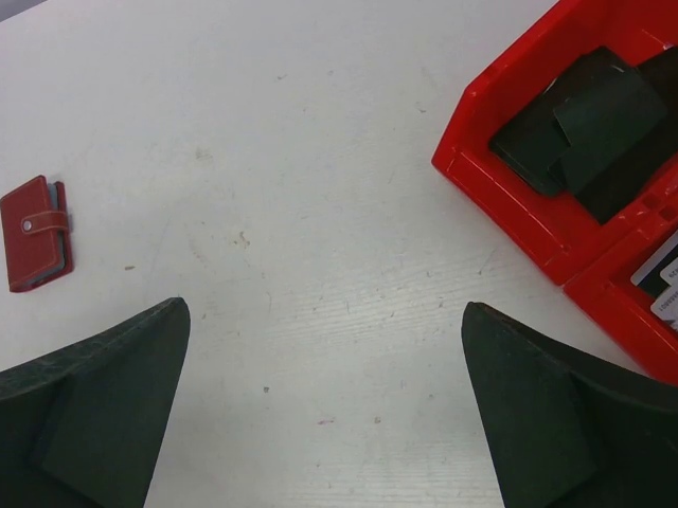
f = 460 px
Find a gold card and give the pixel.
can't see any gold card

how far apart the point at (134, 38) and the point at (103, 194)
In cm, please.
17.6

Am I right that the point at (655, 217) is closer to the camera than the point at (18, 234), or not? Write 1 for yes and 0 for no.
1

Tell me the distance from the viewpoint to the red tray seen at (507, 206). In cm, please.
29.3

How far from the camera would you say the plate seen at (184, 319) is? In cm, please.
plate not visible

